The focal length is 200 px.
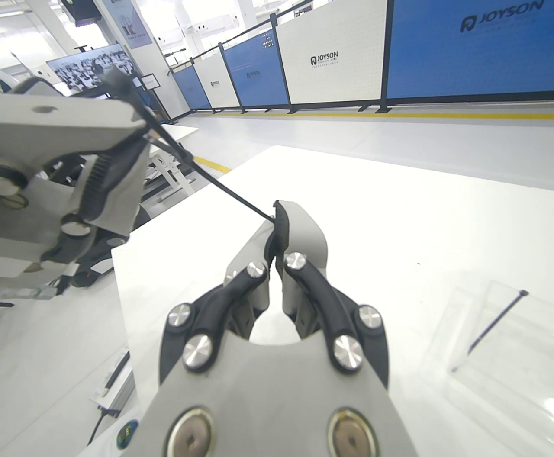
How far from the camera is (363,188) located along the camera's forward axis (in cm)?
39.8

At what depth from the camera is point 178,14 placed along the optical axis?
11.970 ft

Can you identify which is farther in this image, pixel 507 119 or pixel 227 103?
pixel 227 103

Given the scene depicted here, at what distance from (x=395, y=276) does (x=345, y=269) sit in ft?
0.219

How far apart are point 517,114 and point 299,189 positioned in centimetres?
203.1

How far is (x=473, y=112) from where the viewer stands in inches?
62.58

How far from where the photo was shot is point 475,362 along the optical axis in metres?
0.185

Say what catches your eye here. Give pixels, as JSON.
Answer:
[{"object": "clear tray", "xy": [524, 341]}]

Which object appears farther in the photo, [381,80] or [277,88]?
[277,88]

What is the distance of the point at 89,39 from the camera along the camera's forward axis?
9.964 feet

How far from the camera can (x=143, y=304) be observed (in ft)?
1.129

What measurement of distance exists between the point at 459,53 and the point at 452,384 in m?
2.169

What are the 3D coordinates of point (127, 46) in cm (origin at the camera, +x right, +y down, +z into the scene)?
(-275.1, -283.2, 324.0)

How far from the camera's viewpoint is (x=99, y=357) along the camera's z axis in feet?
3.428

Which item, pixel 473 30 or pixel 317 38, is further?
pixel 317 38

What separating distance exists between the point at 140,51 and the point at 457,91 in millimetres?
4796

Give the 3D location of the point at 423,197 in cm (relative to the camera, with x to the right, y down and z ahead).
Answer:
(23.7, -3.0, 34.4)

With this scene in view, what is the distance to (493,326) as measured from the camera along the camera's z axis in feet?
0.651
